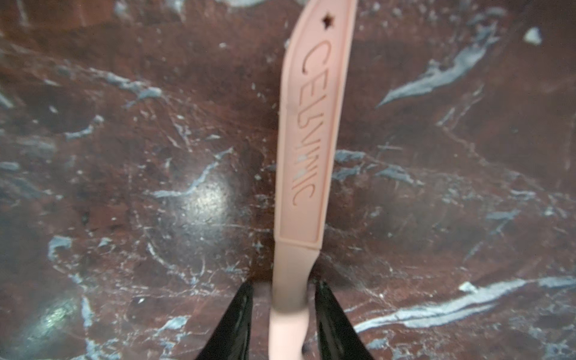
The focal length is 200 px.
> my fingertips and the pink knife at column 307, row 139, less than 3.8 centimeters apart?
No.
